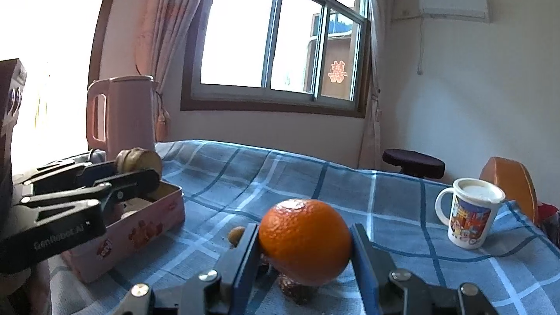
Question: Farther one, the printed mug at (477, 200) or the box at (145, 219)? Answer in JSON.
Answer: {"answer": "printed mug"}

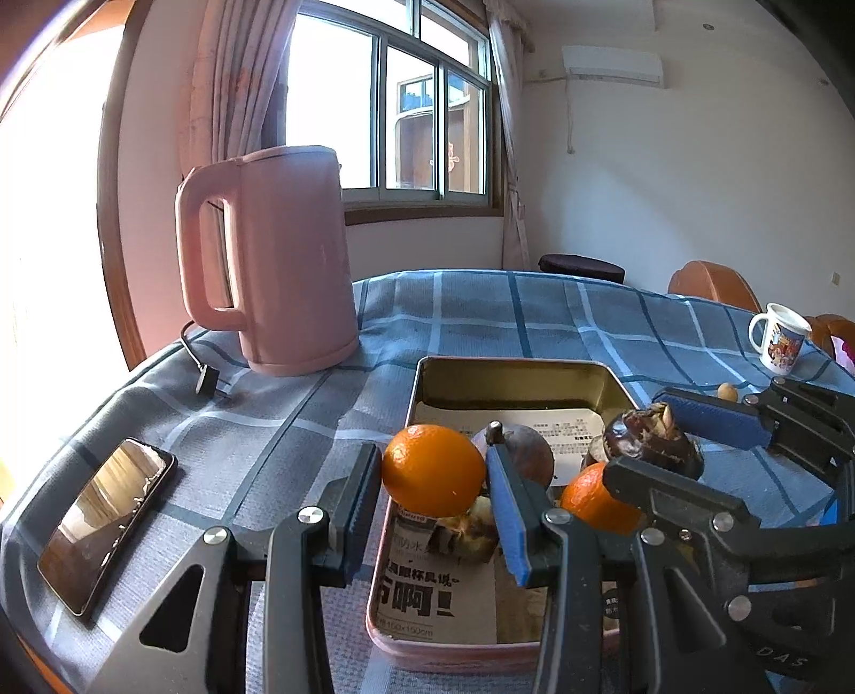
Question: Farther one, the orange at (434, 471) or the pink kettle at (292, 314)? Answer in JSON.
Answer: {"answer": "pink kettle"}

